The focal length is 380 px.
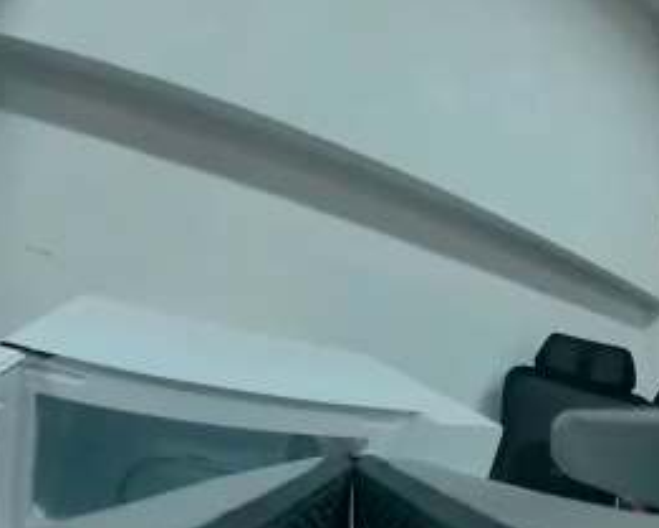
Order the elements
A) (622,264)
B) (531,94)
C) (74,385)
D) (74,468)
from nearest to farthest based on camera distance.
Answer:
(74,385) → (74,468) → (531,94) → (622,264)

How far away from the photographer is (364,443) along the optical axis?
0.338 meters

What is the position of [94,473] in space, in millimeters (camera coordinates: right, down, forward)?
(-303, 266, 410)

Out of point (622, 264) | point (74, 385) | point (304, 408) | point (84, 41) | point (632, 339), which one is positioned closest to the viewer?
point (74, 385)

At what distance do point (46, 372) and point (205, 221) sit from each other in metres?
0.849

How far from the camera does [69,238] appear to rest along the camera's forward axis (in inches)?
36.57

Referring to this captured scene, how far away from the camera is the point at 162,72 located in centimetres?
86.5

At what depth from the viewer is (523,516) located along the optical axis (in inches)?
2.58

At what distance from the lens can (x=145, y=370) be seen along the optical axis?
25.6cm

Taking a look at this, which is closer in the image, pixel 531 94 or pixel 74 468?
pixel 74 468

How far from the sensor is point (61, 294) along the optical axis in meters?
0.922

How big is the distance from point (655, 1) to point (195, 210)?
8.601 feet

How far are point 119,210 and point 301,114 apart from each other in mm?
556

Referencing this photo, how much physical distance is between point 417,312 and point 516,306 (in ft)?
1.473

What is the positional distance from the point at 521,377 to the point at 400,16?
4.171 ft

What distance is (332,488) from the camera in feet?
0.308

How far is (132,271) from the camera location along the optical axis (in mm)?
983

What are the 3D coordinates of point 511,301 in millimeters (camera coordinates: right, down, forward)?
(695, 144, 1361)

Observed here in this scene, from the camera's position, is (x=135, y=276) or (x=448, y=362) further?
(x=448, y=362)

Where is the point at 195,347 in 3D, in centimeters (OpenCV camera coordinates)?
(-13.5, 8.3, 36.8)

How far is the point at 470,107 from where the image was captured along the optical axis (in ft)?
3.777

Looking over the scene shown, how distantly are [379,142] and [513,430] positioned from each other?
103.1 centimetres

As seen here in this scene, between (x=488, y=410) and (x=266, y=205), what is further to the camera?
(x=488, y=410)
